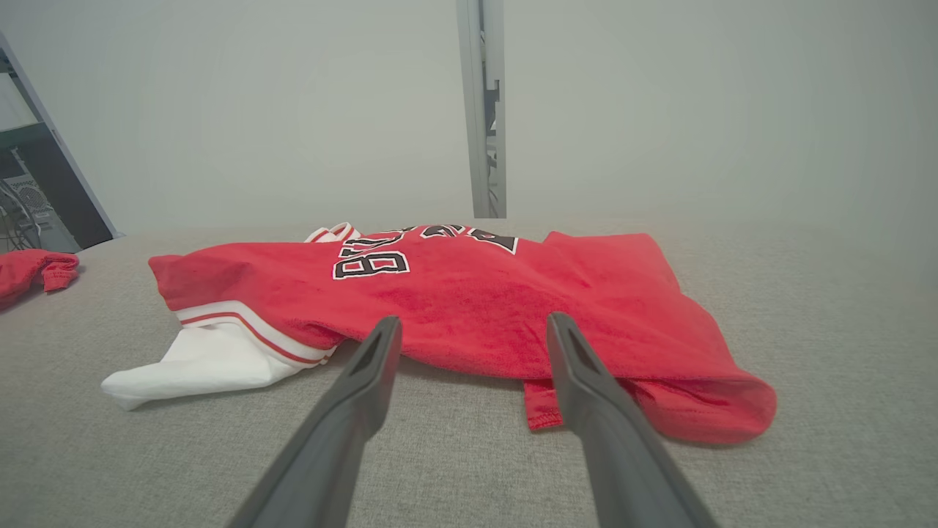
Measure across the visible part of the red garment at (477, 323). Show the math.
Physical size ≈ 37.3 cm
Opposite edges: (165, 299), (724, 342)
Size in the image = √((724 - 165)² + (342 - 299)²) = 561 px
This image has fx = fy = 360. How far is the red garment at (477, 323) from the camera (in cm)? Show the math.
Depth = focal length · physical size / size in the image = 360 · 37.3 / 561 = 23.9 cm
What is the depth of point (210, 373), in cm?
21.9
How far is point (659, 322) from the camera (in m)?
0.208
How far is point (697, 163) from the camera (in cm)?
62.8
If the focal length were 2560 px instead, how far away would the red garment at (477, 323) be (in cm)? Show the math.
Depth = focal length · physical size / size in the image = 2560 · 37.3 / 561 = 170.2 cm
